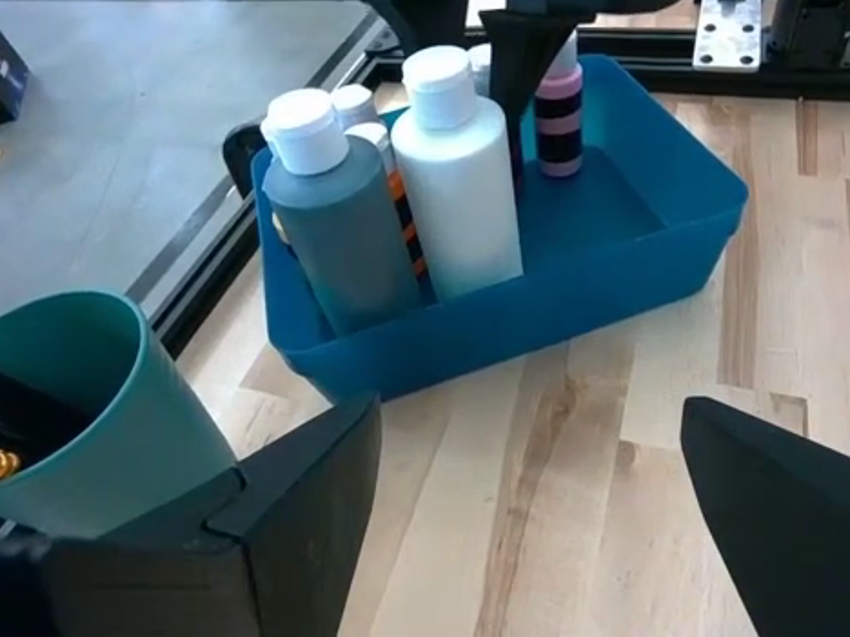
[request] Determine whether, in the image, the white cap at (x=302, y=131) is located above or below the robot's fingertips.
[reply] Above
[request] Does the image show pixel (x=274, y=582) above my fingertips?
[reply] No
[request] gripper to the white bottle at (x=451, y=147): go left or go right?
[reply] Left
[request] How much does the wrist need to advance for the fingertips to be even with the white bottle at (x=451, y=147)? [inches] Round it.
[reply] 6 in
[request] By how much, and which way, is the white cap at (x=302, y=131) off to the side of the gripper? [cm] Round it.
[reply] 8 cm to the left
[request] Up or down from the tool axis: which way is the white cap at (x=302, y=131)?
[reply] Up
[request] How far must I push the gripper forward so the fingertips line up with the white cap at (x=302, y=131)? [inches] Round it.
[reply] 5 in
